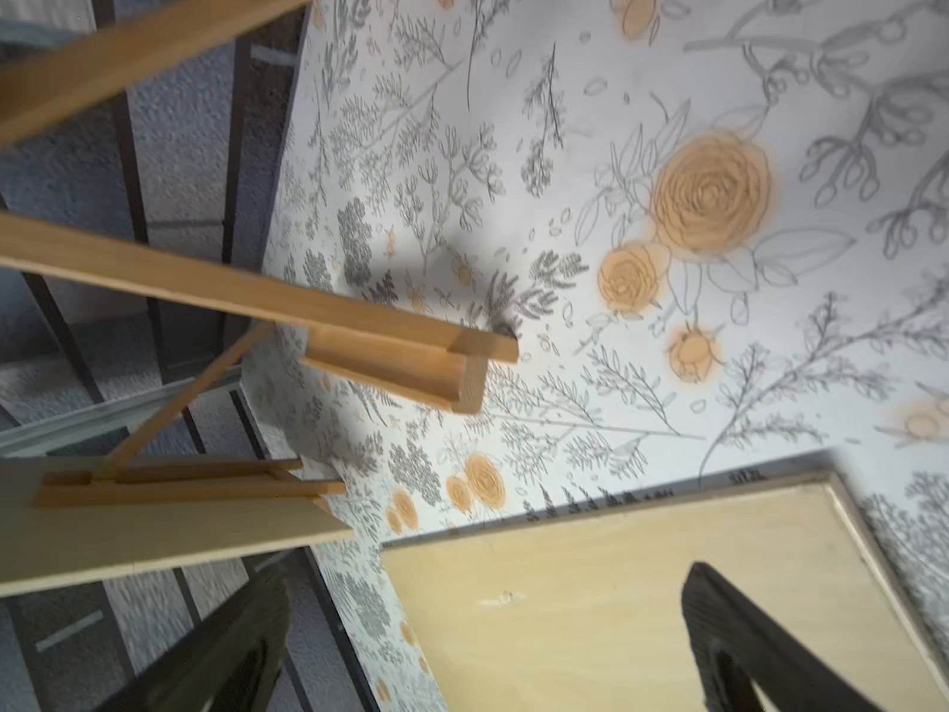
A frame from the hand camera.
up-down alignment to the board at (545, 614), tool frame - Down: 18.0 centimeters.
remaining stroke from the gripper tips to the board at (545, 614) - 11.0 centimeters.
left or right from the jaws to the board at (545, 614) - Right.
